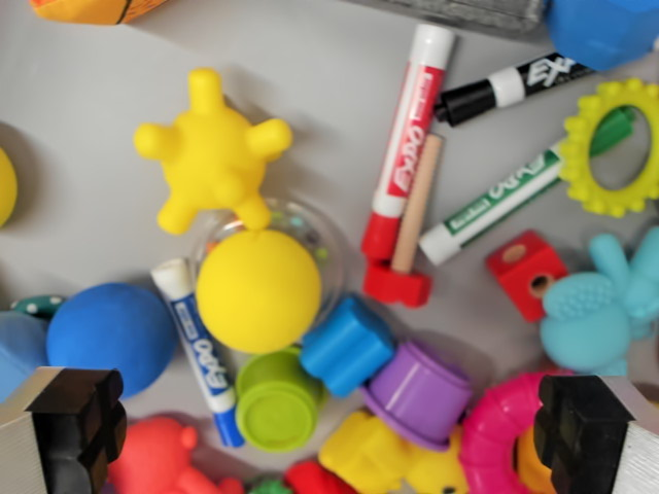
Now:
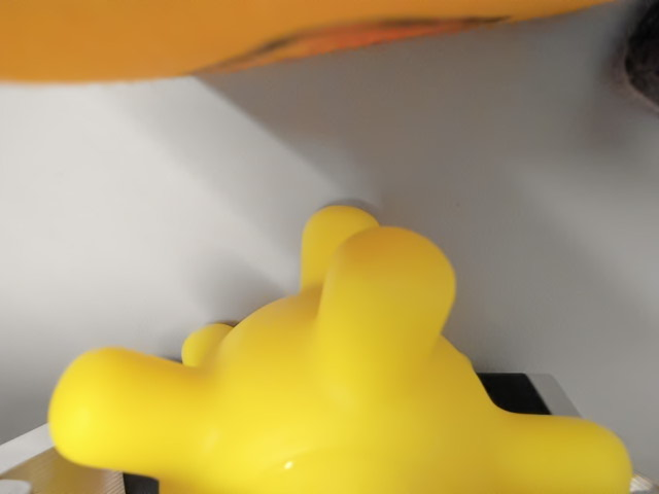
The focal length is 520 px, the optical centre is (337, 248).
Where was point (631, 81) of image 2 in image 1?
out of view
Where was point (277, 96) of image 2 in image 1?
[161, 25]
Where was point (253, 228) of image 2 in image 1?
[171, 78]
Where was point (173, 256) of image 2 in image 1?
[147, 98]
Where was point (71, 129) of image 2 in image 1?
[98, 61]
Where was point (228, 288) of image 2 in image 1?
[170, 105]
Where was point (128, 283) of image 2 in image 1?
[134, 114]
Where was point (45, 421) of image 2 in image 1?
[123, 182]
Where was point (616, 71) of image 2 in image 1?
out of view
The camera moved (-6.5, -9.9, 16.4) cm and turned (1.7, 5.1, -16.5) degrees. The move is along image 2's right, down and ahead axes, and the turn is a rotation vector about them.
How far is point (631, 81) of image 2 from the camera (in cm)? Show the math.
Same point in image 1: out of view, so can't triangulate
Depth by eye ≈ 8.6 cm
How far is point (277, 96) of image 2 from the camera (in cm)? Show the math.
Same point in image 1: (161, 25)
Lens distortion: small
With the camera's turn undone = (161, 25) rotated by (-1.7, -5.1, 16.5) degrees = (182, -11)
Parallax in y = -11 − 96 = -107 px
Pixels from centre = -11 − 248 = -259 px
Depth = (focal length × move down − pixels from centre × move ahead) / parallax = (520 × (-9.9) − (-259) × 16.4) / (-107) = (-5148 − (-4247.6)) / (-107) = -900.4 / (-107) = 8.4 cm
